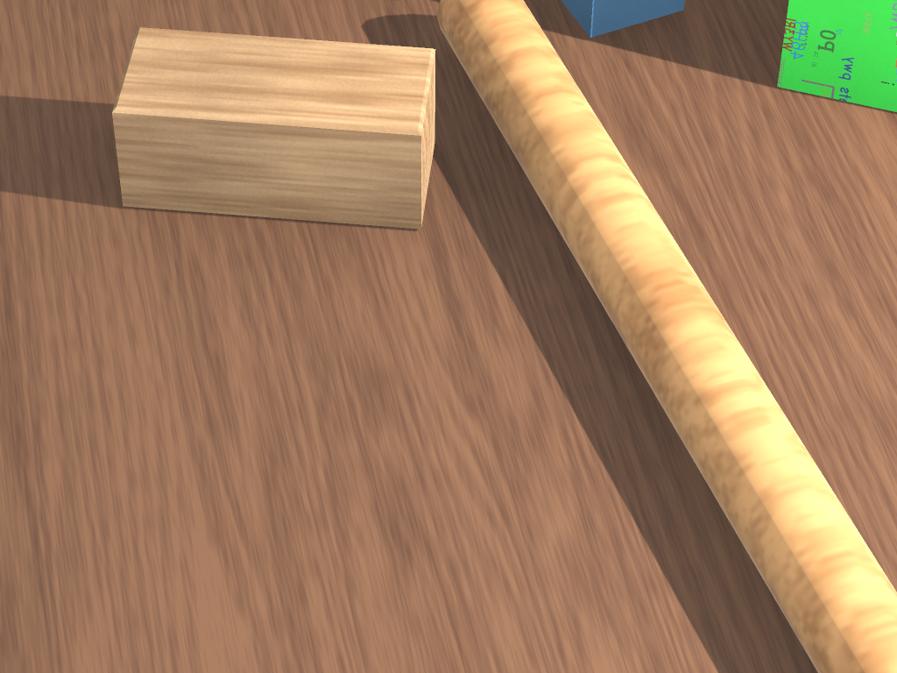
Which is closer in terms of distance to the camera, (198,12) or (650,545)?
(650,545)

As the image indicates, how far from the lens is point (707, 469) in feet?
1.986

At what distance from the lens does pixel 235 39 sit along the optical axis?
2.240ft

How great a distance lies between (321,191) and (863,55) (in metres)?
0.160

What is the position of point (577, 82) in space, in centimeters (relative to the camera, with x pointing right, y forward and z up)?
(3.8, 72.7, 7.4)

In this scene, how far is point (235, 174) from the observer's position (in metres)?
0.675

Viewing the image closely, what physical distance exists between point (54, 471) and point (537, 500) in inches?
4.74

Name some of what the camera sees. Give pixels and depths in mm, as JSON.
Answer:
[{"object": "block", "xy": [276, 127], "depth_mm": 661}]

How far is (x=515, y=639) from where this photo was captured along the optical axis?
58.7cm

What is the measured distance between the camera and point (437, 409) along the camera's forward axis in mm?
638

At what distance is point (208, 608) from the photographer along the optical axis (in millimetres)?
593

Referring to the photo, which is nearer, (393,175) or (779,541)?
(779,541)

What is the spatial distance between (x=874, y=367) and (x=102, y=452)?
200 millimetres

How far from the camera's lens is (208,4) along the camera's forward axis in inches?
29.55

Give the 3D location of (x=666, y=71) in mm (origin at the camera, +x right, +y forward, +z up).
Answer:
(64, 731, 78)

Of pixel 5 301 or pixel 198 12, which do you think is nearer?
pixel 5 301

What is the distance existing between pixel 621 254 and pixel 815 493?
0.091 metres

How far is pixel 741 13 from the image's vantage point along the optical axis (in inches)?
29.53
